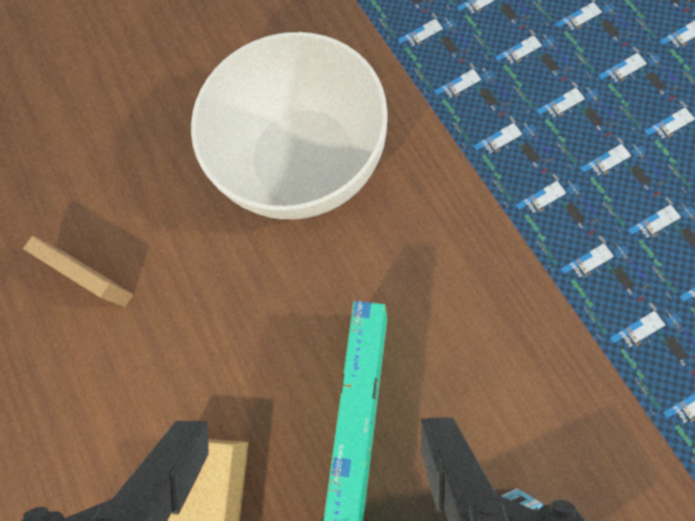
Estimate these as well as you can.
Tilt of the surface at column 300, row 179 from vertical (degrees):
90
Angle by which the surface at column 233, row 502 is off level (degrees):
90
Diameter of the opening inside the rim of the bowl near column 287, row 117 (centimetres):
13.2
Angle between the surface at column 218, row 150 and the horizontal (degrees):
66
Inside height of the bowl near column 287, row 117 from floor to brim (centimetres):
5.9
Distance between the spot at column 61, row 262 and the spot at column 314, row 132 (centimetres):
21.1
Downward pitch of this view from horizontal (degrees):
73
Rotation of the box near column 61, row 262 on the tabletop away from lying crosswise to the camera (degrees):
31
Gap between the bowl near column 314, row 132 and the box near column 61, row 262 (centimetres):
10.2
